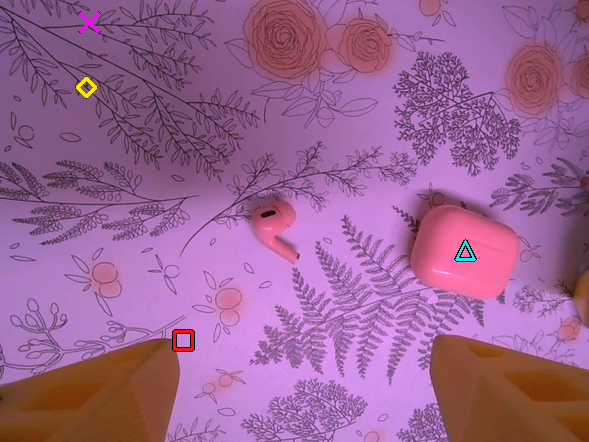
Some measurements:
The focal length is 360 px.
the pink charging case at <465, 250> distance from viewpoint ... 18.4 centimeters
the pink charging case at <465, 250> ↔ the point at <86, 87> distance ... 19.4 centimeters
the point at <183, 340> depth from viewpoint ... 17.6 centimeters
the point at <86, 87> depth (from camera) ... 15.3 centimeters
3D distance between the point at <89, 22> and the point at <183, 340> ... 14.9 centimeters
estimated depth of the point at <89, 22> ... 15.1 centimeters
